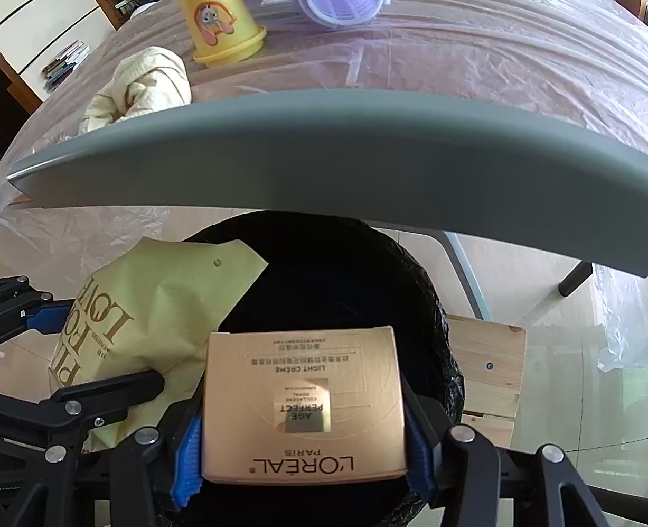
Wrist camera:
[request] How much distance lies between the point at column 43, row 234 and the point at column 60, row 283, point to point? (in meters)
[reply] About 0.067 meters
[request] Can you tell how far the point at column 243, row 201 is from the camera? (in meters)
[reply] About 0.096 meters
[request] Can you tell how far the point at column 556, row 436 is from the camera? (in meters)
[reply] About 0.635 meters
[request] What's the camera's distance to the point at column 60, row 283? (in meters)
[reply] About 0.310 meters
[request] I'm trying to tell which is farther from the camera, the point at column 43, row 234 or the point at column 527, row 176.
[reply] The point at column 43, row 234
